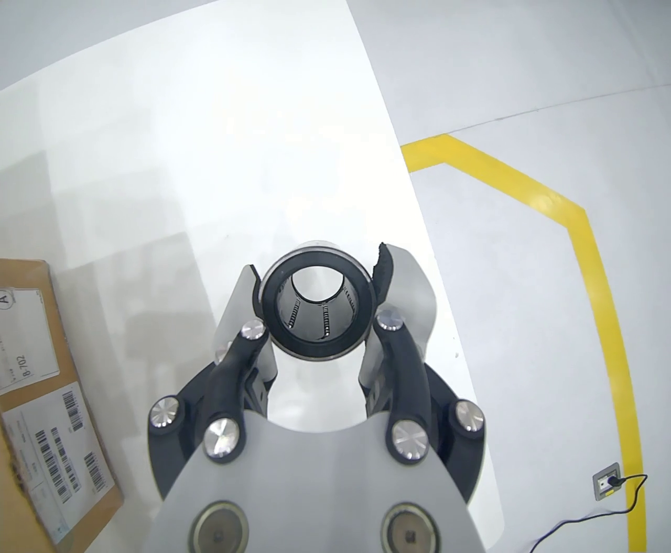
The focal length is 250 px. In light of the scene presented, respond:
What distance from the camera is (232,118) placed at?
0.219 metres

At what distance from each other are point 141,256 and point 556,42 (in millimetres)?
1537

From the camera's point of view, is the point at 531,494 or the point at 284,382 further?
the point at 531,494

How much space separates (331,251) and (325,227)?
0.396ft

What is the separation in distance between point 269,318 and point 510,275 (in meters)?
0.954

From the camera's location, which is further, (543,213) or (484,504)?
(543,213)

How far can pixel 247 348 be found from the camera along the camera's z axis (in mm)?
84

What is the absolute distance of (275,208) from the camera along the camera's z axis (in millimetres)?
218

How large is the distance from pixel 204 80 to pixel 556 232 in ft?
3.598

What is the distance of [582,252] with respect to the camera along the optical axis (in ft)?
2.689

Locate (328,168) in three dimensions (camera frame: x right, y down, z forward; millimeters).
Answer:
(0, -88, 219)

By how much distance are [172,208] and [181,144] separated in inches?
2.31

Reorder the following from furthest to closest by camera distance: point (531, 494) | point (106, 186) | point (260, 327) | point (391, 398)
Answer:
point (531, 494) > point (106, 186) > point (260, 327) > point (391, 398)

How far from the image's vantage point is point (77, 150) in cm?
21.5

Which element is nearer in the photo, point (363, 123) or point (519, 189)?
point (363, 123)

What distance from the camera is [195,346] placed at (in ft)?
0.702

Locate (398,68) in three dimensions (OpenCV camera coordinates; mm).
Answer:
(248, -706, 842)

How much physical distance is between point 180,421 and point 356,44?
0.302 meters

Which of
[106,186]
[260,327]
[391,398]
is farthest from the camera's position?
[106,186]

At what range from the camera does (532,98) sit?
0.842 metres

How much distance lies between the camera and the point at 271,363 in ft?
0.299

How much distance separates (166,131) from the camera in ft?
0.714

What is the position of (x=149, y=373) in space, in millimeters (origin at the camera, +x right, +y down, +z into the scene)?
(-157, 93, 212)
